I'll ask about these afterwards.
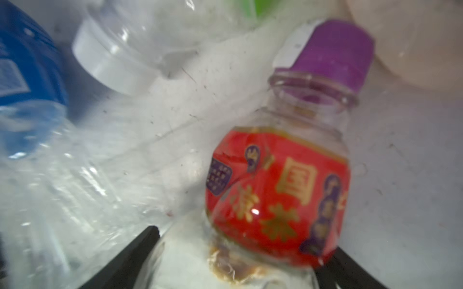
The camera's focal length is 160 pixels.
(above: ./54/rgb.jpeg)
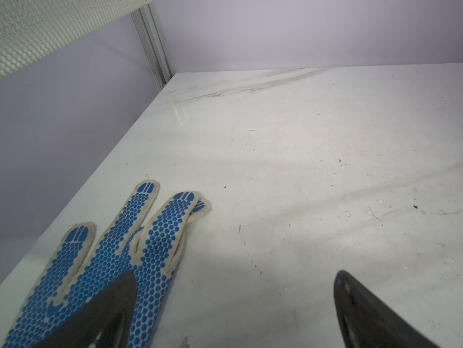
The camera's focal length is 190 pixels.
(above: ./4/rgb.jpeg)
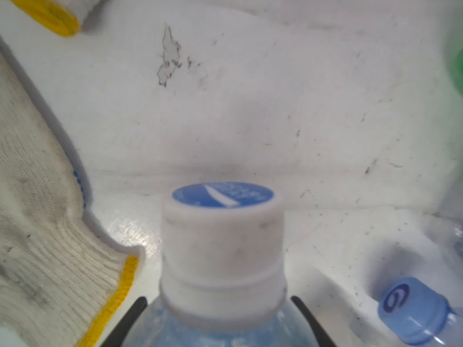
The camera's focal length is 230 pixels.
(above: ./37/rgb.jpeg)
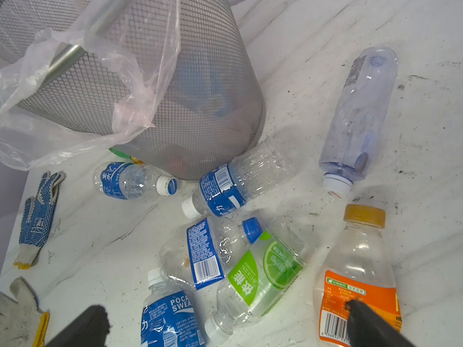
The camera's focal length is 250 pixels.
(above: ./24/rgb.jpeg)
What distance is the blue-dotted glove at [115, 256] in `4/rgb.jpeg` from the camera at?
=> Around 0.174m.
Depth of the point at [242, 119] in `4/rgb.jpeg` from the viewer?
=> The depth is 0.284m.
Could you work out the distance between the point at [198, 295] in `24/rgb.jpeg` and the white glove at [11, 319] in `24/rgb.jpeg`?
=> Looks like 0.444m.
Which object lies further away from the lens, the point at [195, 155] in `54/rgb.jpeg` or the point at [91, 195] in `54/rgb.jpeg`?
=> The point at [91, 195] in `54/rgb.jpeg` is the farther one.
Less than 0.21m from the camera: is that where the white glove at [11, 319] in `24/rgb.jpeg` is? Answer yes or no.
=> No.
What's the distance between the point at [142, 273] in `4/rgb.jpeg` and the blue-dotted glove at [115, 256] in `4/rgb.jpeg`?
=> Somewhere around 0.036m.
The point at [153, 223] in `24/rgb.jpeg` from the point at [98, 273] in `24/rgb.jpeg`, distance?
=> It's about 0.140m.
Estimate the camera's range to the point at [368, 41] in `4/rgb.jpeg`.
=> Roughly 0.335m from the viewpoint.
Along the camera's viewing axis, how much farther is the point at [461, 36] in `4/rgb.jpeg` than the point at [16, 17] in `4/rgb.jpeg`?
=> 0.194m farther.
